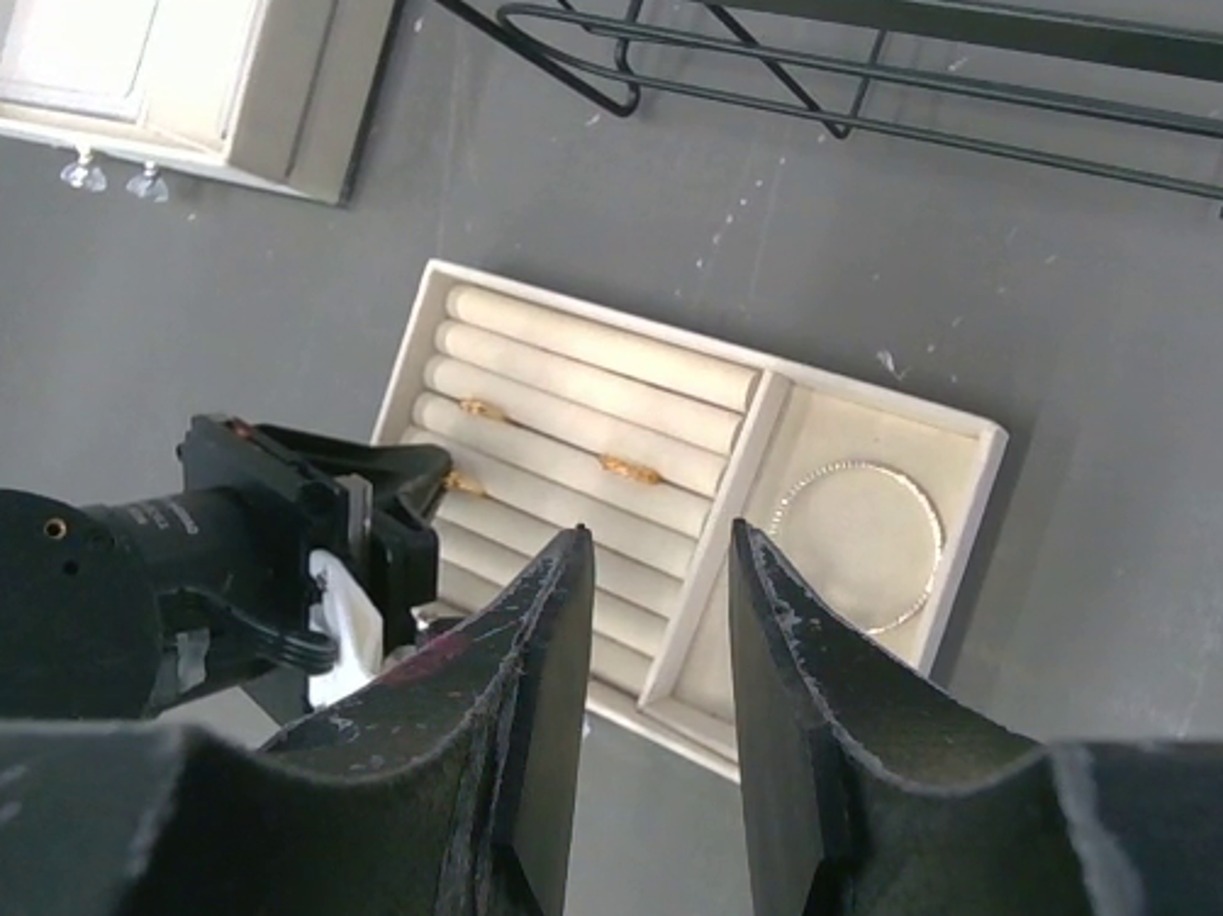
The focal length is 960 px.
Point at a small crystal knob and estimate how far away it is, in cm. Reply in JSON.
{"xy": [144, 186], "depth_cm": 47.1}
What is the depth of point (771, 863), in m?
0.087
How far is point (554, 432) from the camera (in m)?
0.364
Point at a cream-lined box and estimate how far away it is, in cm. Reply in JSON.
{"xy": [632, 429], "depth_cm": 35.0}
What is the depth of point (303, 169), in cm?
41.4
